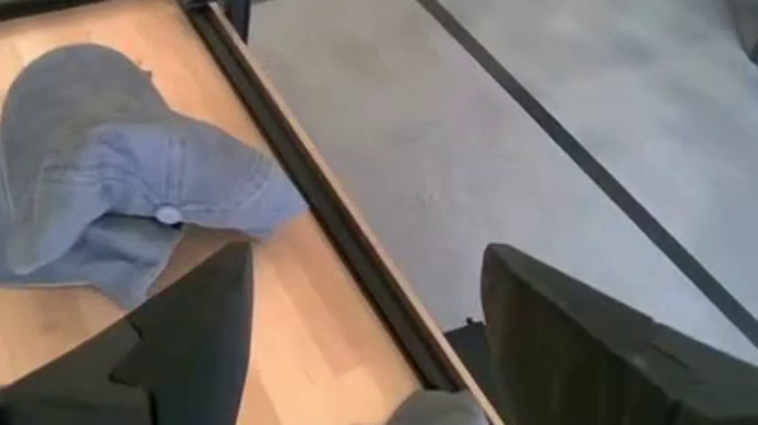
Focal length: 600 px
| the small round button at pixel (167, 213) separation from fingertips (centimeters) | 31 |
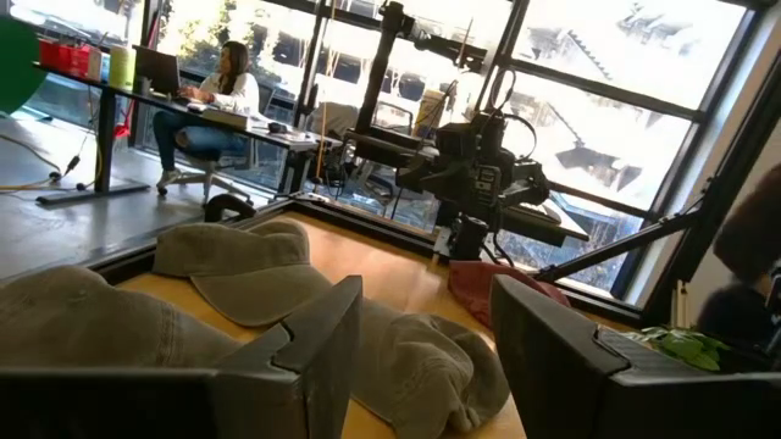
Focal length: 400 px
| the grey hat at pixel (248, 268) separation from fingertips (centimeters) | 39 |
